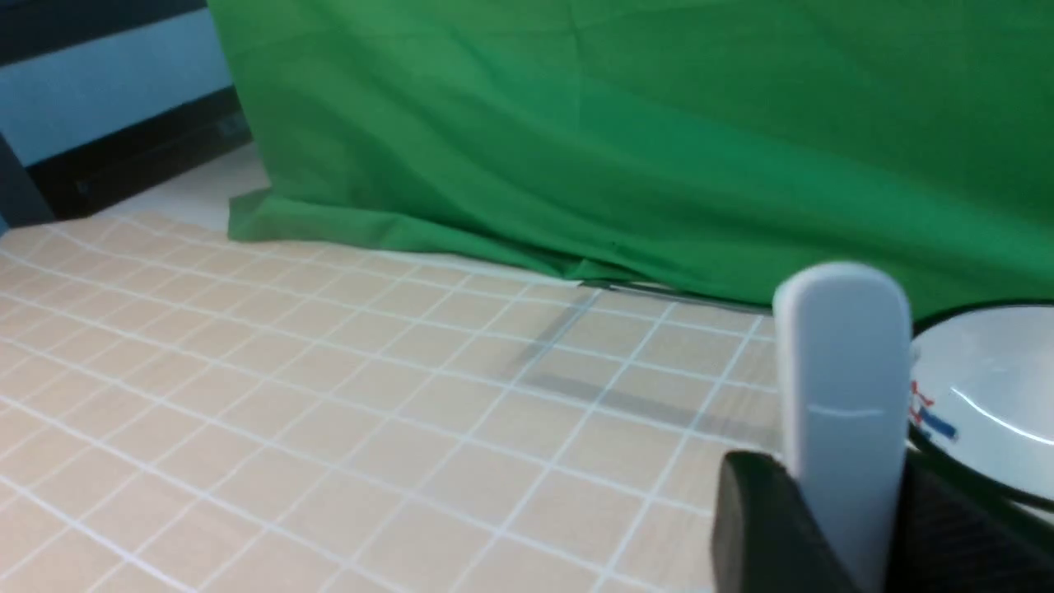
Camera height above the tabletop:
22.5cm.
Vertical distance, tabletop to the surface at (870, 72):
11.7cm.
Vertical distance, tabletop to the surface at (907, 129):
9.2cm.
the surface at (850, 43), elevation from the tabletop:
12.9cm.
